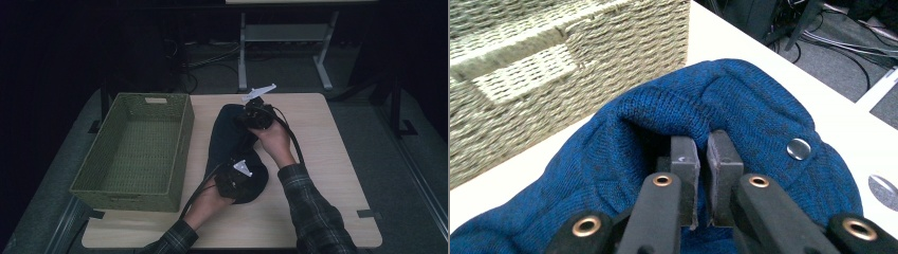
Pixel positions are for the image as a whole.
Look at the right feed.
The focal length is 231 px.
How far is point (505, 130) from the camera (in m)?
0.229
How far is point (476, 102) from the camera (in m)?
0.196
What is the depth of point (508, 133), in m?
0.235
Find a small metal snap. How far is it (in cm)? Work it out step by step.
Pixel: (797, 148)
Endpoints: (790, 141), (806, 157)
Size in pixels = √((806 − 790)² + (157 − 141)²) = 23 px
Physical size ≈ 1.0 cm
Distance from the camera = focal length × physical size ÷ size in pixels = 231 × 1.0 ÷ 23 = 10.0 cm
